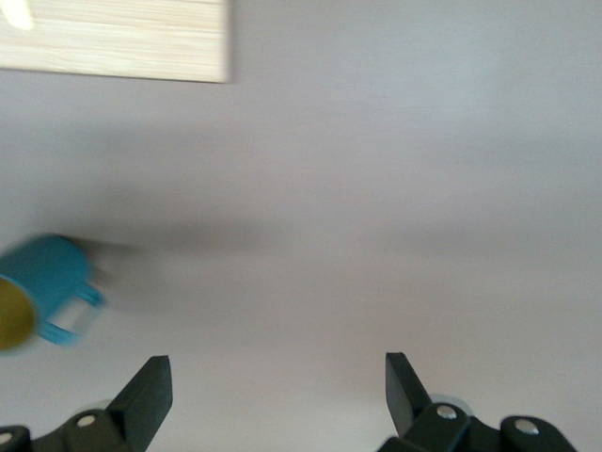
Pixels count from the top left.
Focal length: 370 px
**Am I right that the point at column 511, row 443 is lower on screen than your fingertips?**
yes

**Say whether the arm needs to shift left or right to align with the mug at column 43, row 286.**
left

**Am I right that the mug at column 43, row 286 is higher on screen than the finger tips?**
yes

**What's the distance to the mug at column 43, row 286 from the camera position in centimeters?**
31.2 cm

